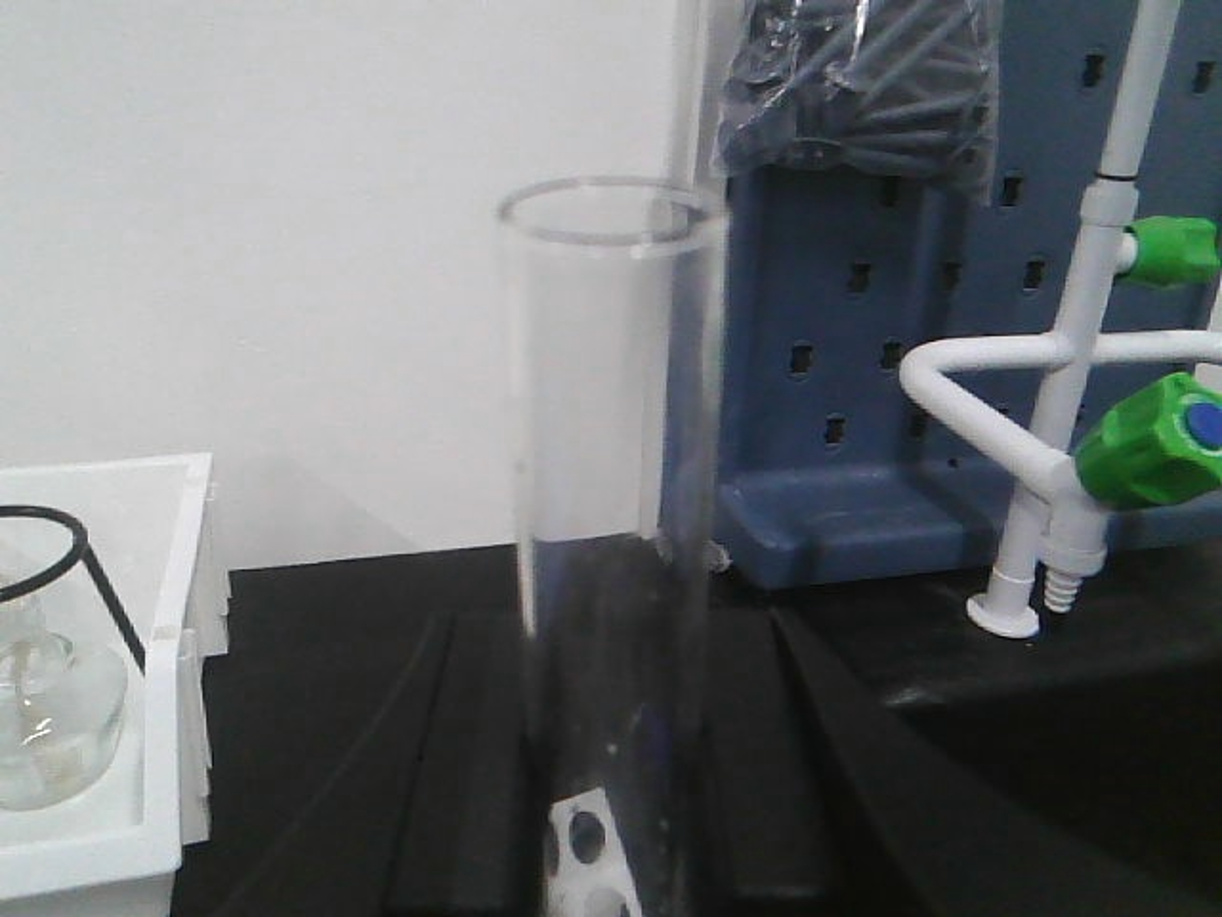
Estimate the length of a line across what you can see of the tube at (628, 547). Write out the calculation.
True size ~ 1.8 cm
Edge pixels: (520, 547), (705, 547)
Size in the image = 705 - 520 = 185 px
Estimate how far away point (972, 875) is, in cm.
6.5
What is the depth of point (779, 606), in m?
0.624
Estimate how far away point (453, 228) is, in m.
0.581
